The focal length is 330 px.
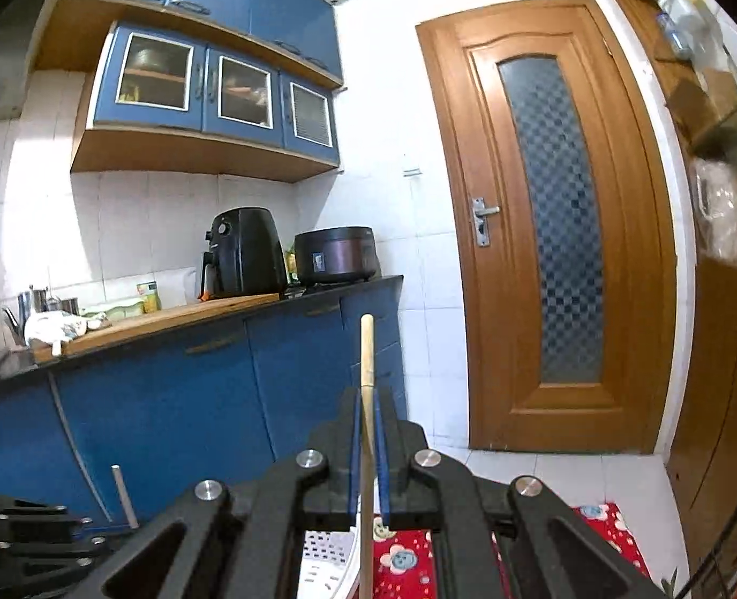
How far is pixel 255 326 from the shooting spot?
76.5 cm

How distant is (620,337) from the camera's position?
944mm

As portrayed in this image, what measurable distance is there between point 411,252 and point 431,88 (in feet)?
2.370

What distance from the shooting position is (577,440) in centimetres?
105.2

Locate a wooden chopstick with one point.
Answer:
[366, 353]

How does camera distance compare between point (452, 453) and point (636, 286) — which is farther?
point (452, 453)

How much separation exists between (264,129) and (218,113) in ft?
0.680

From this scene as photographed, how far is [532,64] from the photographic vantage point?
3.054ft

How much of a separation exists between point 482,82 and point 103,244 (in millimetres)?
1507

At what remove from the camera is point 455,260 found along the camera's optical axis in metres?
1.269

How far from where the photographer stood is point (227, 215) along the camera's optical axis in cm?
95.4

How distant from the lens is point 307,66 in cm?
113.1

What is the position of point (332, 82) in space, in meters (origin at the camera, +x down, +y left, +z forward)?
(-1.030, 0.164, 1.308)

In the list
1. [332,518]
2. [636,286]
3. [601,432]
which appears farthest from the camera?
[601,432]

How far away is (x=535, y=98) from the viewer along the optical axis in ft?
3.164

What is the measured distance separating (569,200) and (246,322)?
1.124m

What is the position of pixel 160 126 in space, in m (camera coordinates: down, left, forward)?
(-0.503, 0.588, 0.704)

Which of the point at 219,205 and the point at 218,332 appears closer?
the point at 218,332
